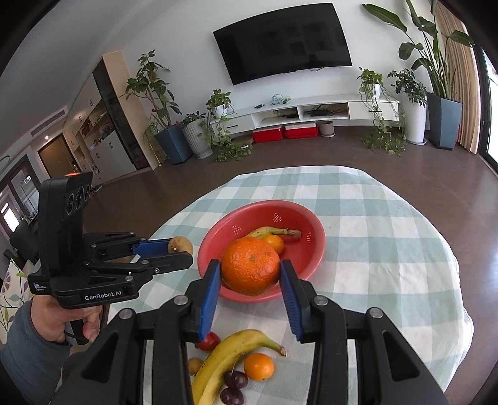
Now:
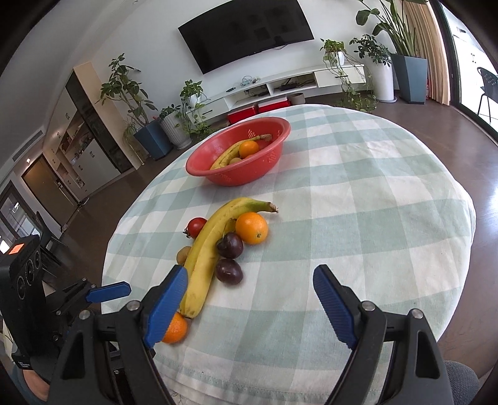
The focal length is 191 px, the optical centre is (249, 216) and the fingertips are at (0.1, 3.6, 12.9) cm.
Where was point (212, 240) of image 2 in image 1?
[221, 370]
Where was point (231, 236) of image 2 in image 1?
[238, 376]
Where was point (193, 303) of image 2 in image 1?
out of view
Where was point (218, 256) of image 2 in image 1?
[225, 384]
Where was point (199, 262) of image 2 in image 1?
[207, 388]
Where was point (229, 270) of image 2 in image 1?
[233, 399]
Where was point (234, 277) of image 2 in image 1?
[236, 404]
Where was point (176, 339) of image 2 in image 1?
out of view
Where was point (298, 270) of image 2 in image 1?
out of view
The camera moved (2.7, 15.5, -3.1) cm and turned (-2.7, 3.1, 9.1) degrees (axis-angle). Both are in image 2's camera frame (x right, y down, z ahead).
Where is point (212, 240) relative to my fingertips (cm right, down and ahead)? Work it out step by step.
Match in image 1: (221, 370)
Lens distortion: too large to triangulate
Estimated depth: about 21.1 cm
Right of the camera = (x - centre x) * depth / focal length = (212 - 249) * 21.1 / 191 = -4.1 cm
Down from the camera = (y - centre y) * depth / focal length = (240 - 216) * 21.1 / 191 = 2.7 cm
Offset = (right, down, depth) - fingertips = (-4.1, 2.7, 21.1) - (0.1, 3.6, 12.9) = (-4.2, -0.9, 8.2) cm
Between the fingers? no
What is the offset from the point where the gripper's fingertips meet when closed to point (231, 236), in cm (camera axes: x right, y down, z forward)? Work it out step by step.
Match in image 1: (238, 376)
Lens distortion: too large to triangulate
Estimated depth: about 19.7 cm
Right of the camera = (x - centre x) * depth / focal length = (231 - 249) * 19.7 / 191 = -1.9 cm
Down from the camera = (y - centre y) * depth / focal length = (236 - 216) * 19.7 / 191 = 2.1 cm
Offset = (right, down, depth) - fingertips = (-1.9, 2.1, 19.7) - (0.1, 3.6, 12.9) = (-2.0, -1.5, 6.8) cm
Between the fingers? no
